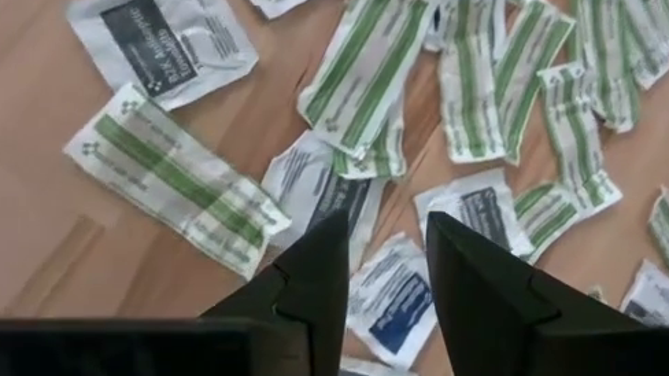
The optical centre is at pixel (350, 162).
Operator: Compute the offset of the packet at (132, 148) from the fingertips (where they meet when closed) in the camera frame, x forward, y left, z up, in cm.
Robot: [5.7, 9.2, 2.4]
Operator: Describe the white sachet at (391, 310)'s position with the gripper's fingertips as the reference point: three values x, y, z in cm, camera axes x forward, y left, z up.
Robot: [9.8, -0.9, -5.1]
